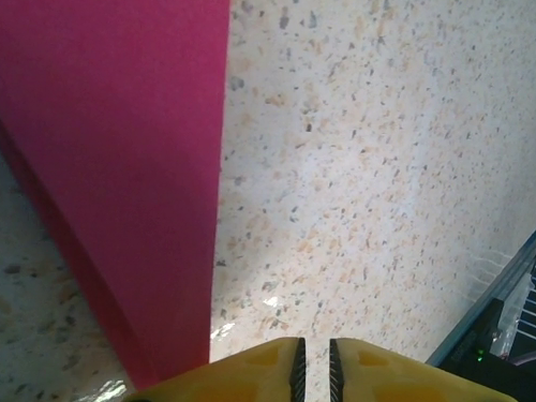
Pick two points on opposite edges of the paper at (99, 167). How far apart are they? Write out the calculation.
Physical span ≈ 3.5 cm
Edges: (11, 167), (220, 167)
Span in pixels = 220 - 11 = 209 px
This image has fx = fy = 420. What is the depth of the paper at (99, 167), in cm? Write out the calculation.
Depth = focal length * physical span / span in pixels = 420 * 3.5 / 209 = 7.0 cm
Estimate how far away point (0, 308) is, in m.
0.06
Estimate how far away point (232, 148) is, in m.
0.09
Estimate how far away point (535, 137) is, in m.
0.34
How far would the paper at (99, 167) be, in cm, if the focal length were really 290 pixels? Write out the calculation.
Depth = focal length * physical span / span in pixels = 290 * 3.5 / 209 = 4.9 cm
